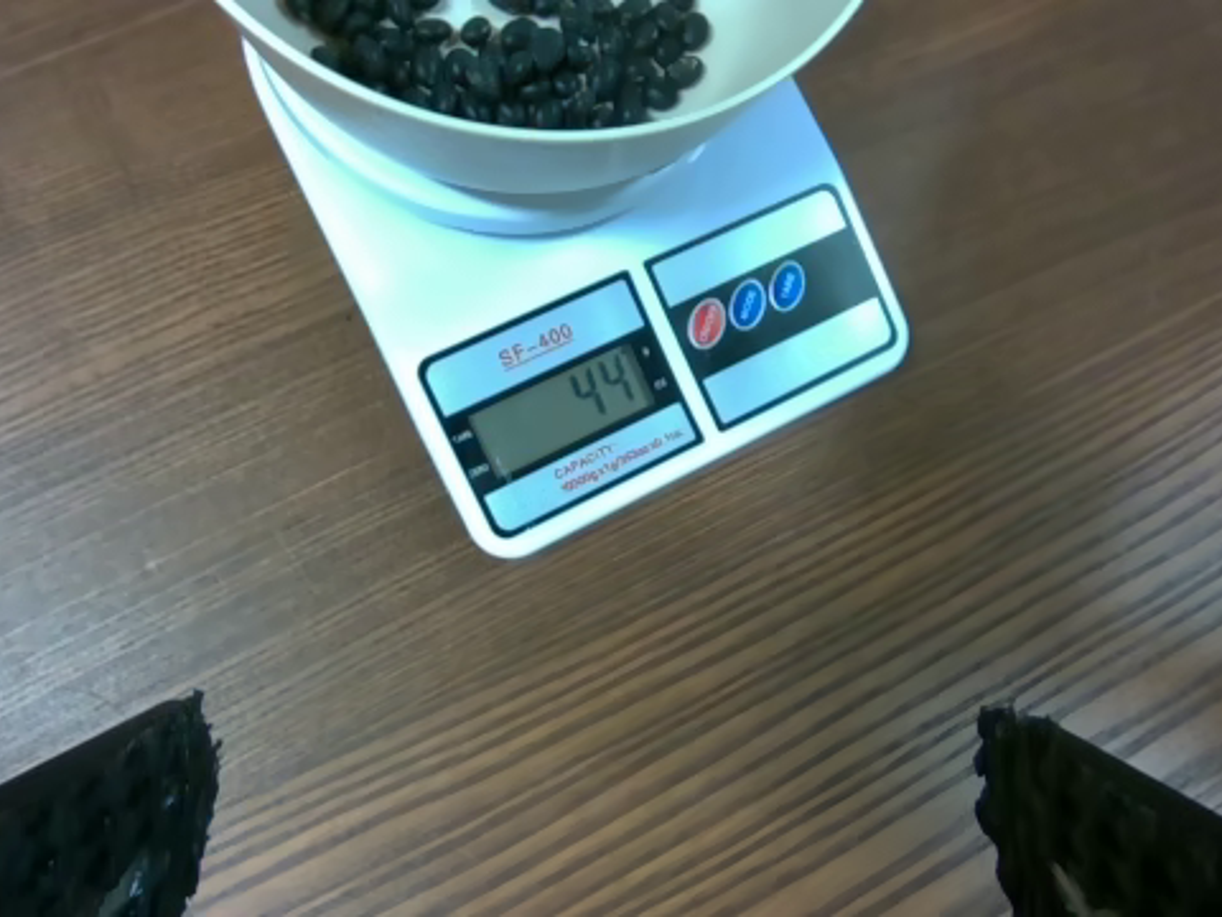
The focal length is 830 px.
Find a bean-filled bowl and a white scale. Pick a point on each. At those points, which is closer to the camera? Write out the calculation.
Bean-filled bowl: at (553, 100), depth ≈ 21.9 cm
White scale: at (604, 347), depth ≈ 24.2 cm
Depths: 21.9 < 24.2
Closer to the camera: bean-filled bowl
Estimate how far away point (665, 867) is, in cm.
24.9
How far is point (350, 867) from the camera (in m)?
0.234
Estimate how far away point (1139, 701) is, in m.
0.283
